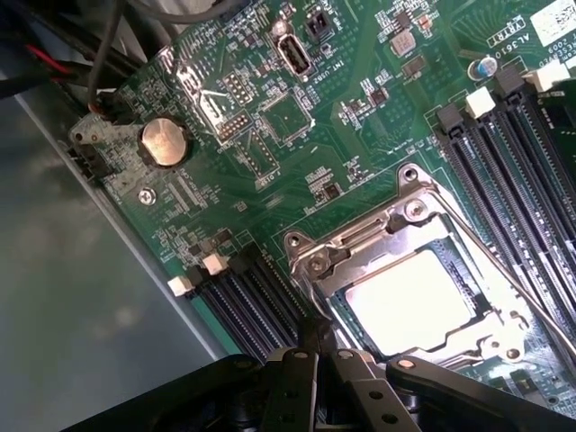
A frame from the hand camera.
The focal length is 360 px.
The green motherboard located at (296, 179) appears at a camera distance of 15.0 centimetres.
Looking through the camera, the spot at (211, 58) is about 14.1 centimetres away.
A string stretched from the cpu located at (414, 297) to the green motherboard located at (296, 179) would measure 7.0 centimetres.
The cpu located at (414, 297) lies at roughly 14.9 centimetres from the camera.
